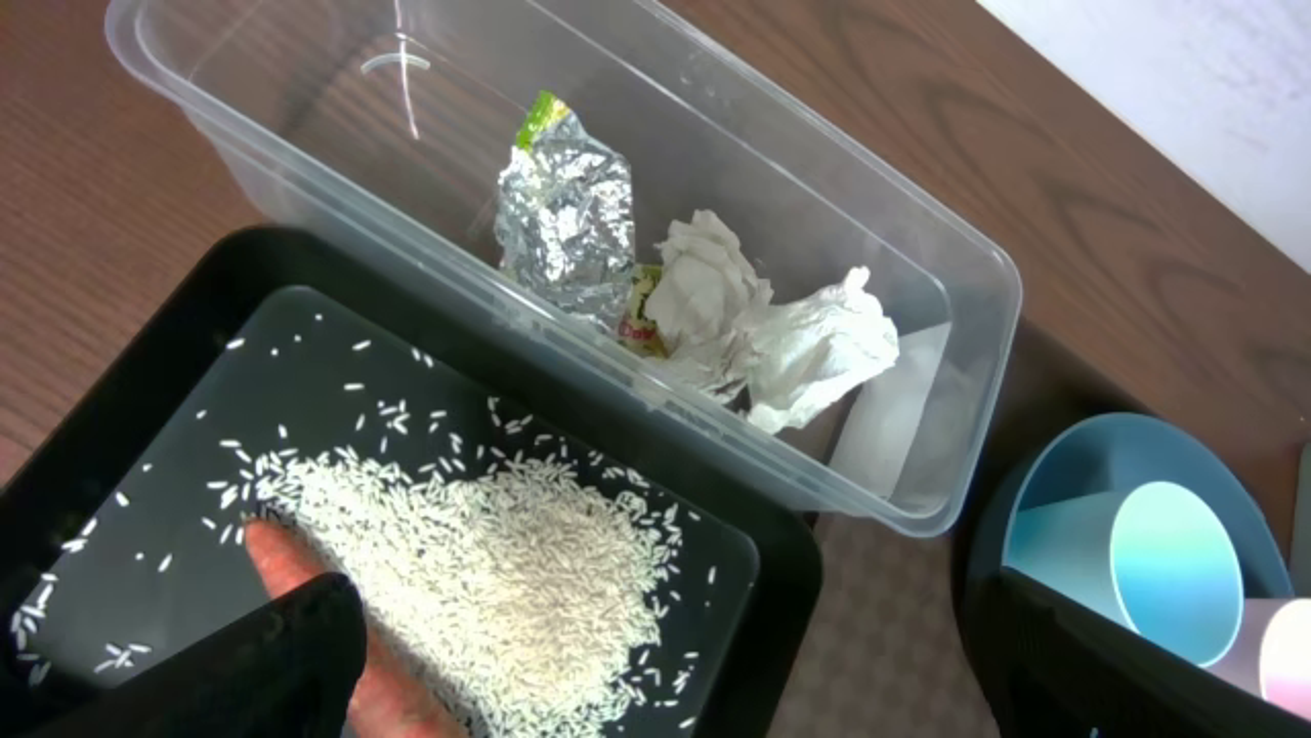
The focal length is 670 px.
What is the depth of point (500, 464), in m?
0.28
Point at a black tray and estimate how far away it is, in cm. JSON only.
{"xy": [175, 378], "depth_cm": 24.5}
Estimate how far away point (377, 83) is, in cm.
31.0
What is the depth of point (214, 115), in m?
0.20
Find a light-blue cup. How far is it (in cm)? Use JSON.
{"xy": [1131, 550], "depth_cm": 31.4}
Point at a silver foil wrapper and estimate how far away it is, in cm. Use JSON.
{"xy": [566, 181], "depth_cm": 28.5}
